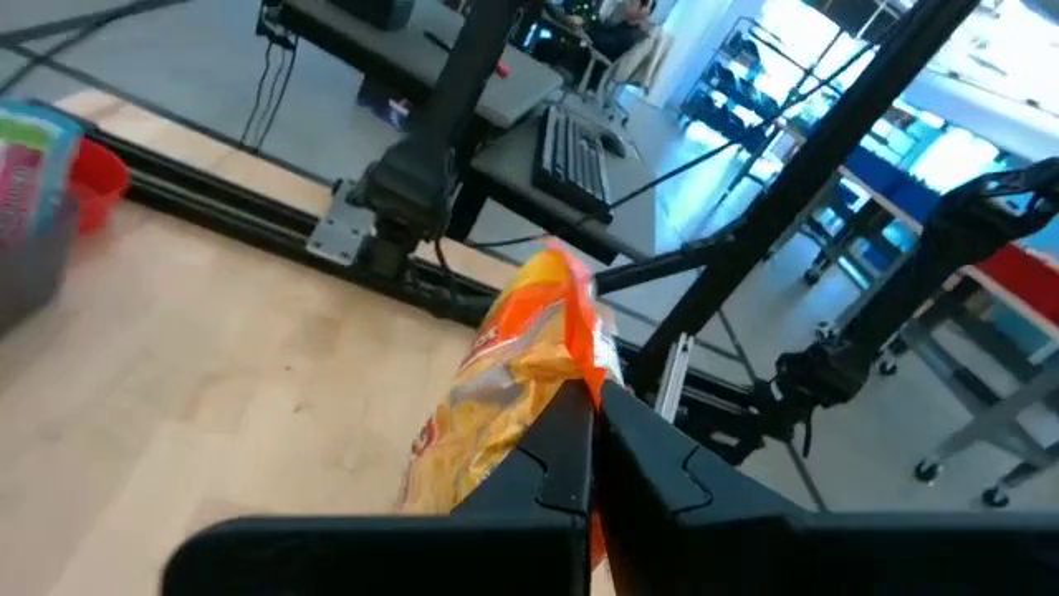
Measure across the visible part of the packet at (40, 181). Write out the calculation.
True span ≈ 8.2 cm
Opposite edges: (40, 106), (40, 229)
Span in pixels = 229 − 106 = 123 px
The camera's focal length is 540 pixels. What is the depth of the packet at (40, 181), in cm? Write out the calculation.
Distance = focal length × true span / span in pixels = 540 × 8.2 / 123 = 36.0 cm
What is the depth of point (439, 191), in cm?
56.1
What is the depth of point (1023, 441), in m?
3.05
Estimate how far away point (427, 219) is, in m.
0.58
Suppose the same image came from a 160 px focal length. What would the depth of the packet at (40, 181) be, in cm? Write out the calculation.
Distance = focal length × true span / span in pixels = 160 × 8.2 / 123 = 10.7 cm
